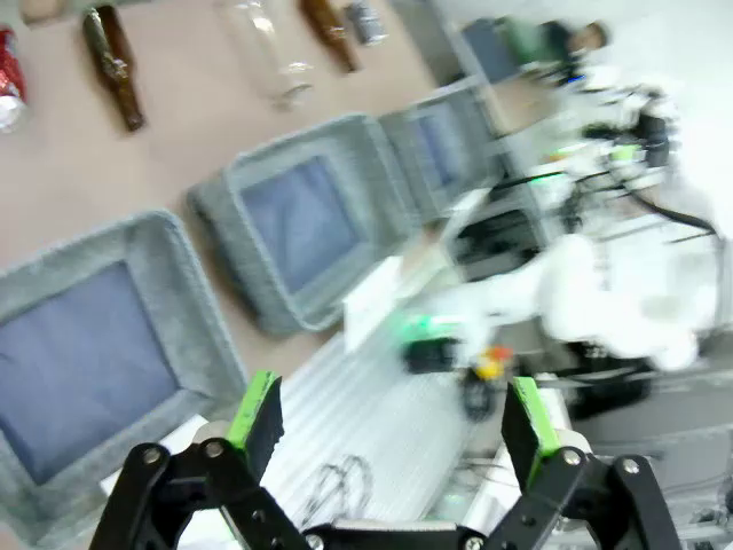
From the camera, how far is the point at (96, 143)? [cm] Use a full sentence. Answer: The camera is separated from the point at (96, 143) by 40.2 centimetres.
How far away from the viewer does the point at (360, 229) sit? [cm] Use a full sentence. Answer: The point at (360, 229) has a depth from the camera of 67.3 centimetres.
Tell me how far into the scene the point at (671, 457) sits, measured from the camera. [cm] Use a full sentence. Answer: The distance from the camera to the point at (671, 457) is 227.5 centimetres.
